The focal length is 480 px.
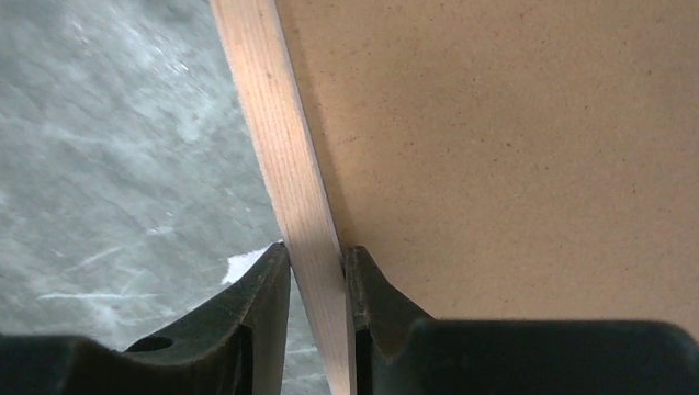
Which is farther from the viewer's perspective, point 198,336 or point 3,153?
point 3,153

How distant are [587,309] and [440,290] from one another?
2.24 inches

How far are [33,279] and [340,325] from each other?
132 mm

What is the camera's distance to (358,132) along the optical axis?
0.499 feet

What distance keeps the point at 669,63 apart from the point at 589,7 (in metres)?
0.03

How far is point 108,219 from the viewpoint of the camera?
0.603 ft

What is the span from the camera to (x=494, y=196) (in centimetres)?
16.3

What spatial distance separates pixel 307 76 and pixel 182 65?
0.05 m

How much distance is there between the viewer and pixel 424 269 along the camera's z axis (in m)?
0.17

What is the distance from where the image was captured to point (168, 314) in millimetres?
199

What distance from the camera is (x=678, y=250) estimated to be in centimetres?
17.5

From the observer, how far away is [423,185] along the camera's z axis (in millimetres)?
161

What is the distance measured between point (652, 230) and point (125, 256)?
0.656 ft

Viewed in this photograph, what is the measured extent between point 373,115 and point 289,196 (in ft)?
0.12

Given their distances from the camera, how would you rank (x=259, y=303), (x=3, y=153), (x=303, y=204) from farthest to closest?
1. (x=3, y=153)
2. (x=303, y=204)
3. (x=259, y=303)

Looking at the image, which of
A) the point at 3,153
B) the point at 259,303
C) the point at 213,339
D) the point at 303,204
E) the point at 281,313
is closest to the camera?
the point at 213,339

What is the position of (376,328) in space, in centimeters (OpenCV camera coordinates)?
(0.5, 2.2, 8.0)

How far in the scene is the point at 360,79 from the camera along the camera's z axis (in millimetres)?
146

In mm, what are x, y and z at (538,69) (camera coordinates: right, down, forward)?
(59, -40, 149)

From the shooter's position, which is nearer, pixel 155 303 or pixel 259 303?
pixel 259 303

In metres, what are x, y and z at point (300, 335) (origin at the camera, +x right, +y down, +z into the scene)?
(-0.021, 0.058, 0.200)

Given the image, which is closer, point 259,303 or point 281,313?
point 259,303

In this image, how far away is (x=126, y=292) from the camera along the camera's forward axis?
0.20 metres
